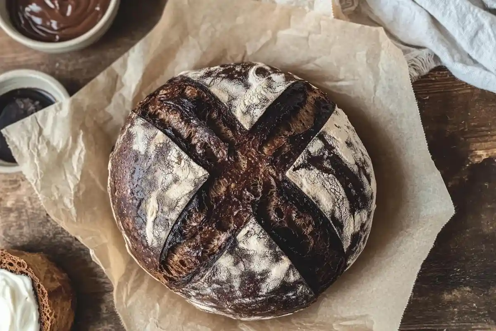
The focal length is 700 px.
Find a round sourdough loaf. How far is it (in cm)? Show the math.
Location: (241, 189)
Endpoints: (122, 130), (360, 249)
Apparent size = sqrt((360 - 122)^2 + (249 - 130)^2) = 266 px
Physical size ≈ 21.5 cm
Distance = focal length * physical size / apparent size = 700 * 21.5 / 266 = 56.6 cm
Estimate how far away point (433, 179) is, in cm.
60.6
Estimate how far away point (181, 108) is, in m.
0.577
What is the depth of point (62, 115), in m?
0.624
